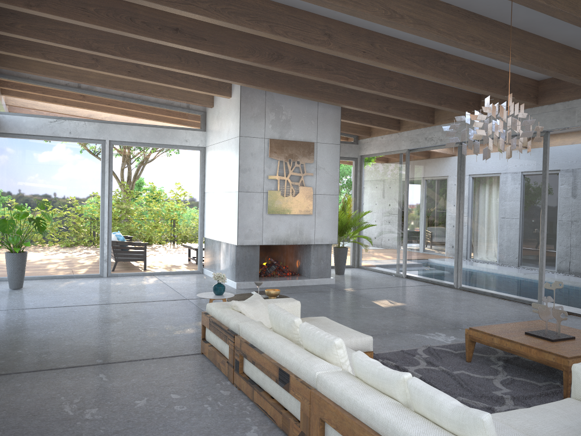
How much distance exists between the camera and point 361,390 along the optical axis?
2756 mm

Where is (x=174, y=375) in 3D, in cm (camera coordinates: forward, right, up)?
(450, -102, -137)

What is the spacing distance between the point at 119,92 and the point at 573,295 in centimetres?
953

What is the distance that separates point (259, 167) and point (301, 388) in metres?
6.37

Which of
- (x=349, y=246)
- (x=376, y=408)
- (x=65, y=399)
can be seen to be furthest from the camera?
(x=349, y=246)

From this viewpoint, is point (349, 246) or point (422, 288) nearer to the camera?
point (422, 288)

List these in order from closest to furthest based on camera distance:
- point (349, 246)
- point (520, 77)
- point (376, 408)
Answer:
point (376, 408) → point (520, 77) → point (349, 246)

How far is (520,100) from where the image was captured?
7813mm

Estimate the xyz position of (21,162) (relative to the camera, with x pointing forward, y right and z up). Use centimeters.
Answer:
(946, -495, 102)

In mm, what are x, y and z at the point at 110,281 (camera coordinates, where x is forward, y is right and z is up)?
(9636, -3362, -1178)

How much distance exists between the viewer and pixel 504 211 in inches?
344

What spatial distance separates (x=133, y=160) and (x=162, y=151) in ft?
2.05

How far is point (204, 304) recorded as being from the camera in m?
7.61

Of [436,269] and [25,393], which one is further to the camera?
[436,269]

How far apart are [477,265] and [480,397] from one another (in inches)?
217

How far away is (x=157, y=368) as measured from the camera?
184 inches

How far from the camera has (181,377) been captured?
175 inches

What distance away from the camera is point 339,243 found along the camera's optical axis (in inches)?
446

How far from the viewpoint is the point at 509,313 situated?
7494 millimetres

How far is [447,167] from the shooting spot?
9.97 m

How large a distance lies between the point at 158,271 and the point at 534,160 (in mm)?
7309

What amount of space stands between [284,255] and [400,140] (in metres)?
3.50
